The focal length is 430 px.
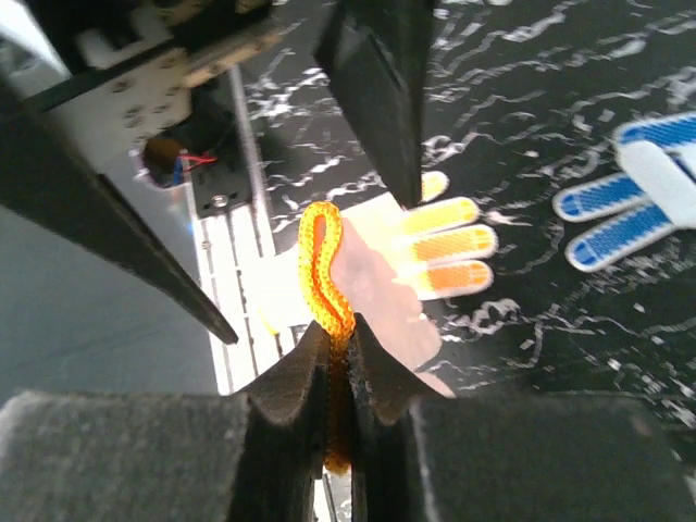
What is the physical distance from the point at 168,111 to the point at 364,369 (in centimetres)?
11.2

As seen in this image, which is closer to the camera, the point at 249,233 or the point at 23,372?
the point at 249,233

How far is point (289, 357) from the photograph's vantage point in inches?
3.91

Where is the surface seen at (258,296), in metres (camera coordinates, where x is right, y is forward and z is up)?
(-0.093, 0.439, -0.032)

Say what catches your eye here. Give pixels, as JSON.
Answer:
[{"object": "white knit glove", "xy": [375, 294]}]

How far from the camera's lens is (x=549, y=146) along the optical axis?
14.81 inches

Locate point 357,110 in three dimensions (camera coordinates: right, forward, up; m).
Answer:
(0.003, 0.168, 0.061)

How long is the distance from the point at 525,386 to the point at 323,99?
1.132 feet

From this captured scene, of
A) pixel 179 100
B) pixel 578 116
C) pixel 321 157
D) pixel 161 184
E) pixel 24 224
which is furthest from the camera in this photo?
pixel 24 224

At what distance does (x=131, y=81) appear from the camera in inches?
4.51

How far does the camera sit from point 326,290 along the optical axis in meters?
0.125

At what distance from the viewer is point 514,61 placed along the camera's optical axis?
0.400 m

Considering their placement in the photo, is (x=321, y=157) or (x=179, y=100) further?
(x=321, y=157)

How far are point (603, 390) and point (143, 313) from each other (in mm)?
458

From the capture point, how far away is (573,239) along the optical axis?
35.6 centimetres

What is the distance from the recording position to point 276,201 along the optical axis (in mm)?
453

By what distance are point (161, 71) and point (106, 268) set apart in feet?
1.501

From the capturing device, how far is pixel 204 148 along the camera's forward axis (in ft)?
1.549
